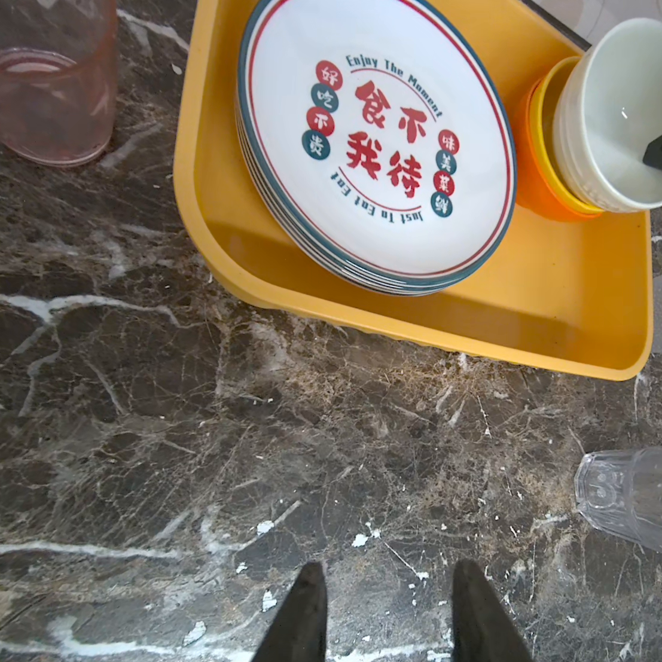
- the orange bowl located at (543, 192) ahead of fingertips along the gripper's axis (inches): 10.5
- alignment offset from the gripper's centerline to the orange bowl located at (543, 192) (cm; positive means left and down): [-12.3, -5.6]
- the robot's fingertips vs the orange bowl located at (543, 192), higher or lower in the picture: lower
